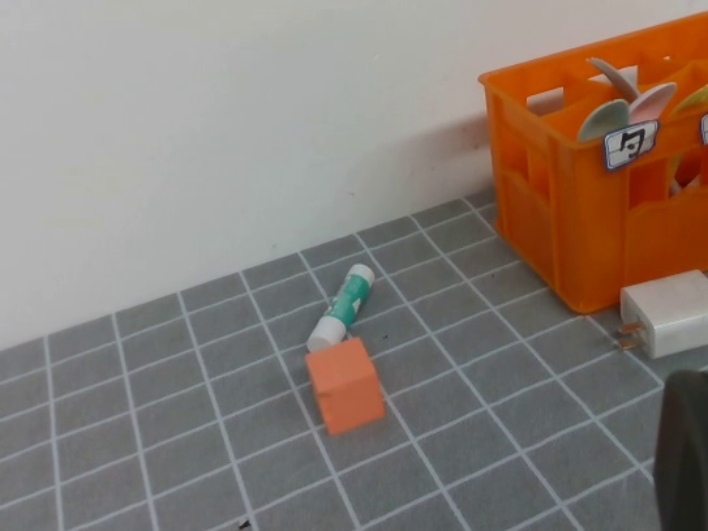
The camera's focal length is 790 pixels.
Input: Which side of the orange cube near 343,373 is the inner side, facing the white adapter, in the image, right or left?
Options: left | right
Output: right
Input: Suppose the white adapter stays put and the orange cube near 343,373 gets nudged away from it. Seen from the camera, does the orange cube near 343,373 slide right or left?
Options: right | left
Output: left
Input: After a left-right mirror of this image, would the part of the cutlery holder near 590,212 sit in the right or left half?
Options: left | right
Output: left
